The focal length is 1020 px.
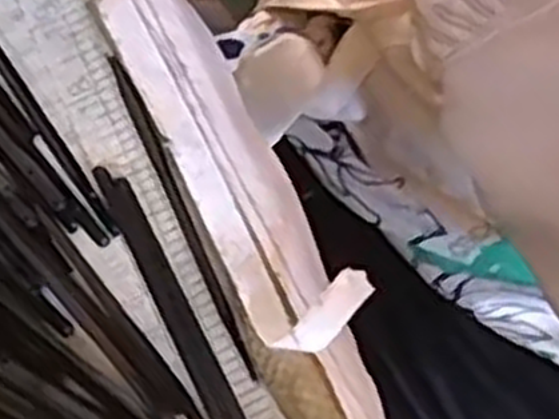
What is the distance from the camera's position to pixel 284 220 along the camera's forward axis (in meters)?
0.27

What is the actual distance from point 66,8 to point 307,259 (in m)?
0.10

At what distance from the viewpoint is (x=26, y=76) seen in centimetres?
28.4

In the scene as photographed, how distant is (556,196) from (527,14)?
46 millimetres

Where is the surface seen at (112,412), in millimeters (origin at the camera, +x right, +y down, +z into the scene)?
(-43, 52, 258)

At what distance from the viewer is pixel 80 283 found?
10.42 inches

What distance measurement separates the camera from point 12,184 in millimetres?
268

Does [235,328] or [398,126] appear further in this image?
[398,126]

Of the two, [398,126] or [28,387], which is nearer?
[28,387]

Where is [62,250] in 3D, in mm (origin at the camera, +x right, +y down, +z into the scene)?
(-58, 11, 267)

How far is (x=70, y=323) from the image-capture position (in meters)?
0.26

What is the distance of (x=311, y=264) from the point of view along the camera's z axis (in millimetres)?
268

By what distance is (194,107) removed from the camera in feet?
0.91

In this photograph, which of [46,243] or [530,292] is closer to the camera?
[46,243]

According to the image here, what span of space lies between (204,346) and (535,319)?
0.522 feet

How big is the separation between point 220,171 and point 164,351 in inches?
1.97

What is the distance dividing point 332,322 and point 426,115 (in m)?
0.14

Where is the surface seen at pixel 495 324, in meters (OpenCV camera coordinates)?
(0.080, 0.043, 0.386)

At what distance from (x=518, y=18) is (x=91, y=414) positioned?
0.14m

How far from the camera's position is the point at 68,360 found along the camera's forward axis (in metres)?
0.26

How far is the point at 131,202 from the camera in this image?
274mm
